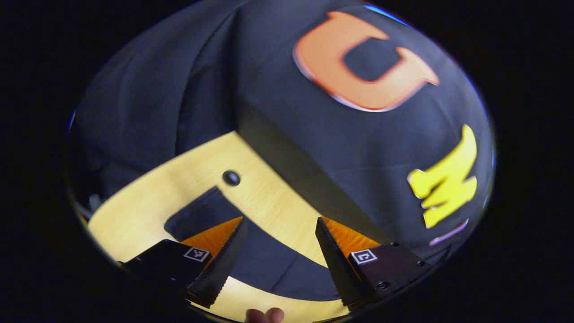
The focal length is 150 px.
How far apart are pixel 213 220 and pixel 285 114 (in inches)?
12.28

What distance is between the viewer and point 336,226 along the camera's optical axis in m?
0.122

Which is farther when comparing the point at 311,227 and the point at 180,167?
the point at 311,227

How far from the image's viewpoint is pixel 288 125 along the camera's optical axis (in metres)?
0.340

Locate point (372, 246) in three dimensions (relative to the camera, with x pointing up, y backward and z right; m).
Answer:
(-0.071, -0.078, 0.066)

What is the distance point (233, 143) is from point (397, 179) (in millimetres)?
458

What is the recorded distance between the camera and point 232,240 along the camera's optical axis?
9.7 centimetres

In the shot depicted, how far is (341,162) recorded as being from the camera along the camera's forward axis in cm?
33.6

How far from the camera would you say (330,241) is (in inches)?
3.78

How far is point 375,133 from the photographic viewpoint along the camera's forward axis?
0.270 meters

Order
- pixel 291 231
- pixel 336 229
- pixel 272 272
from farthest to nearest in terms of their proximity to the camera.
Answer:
pixel 291 231, pixel 272 272, pixel 336 229

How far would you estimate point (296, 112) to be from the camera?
31.7 cm

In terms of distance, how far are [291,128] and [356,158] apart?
0.592 feet

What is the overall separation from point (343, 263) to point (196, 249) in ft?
0.321

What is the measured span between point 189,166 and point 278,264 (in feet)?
1.034

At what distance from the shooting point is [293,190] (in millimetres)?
430

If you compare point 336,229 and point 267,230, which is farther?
point 267,230

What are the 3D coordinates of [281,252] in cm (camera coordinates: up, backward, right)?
(-22.8, -27.2, -0.9)

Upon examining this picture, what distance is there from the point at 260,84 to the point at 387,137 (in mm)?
339

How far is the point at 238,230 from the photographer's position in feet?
0.383

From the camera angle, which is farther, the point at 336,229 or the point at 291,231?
the point at 291,231

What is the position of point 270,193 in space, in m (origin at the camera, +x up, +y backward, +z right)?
(-0.085, -0.369, -0.040)

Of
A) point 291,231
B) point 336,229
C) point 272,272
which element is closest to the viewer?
point 336,229
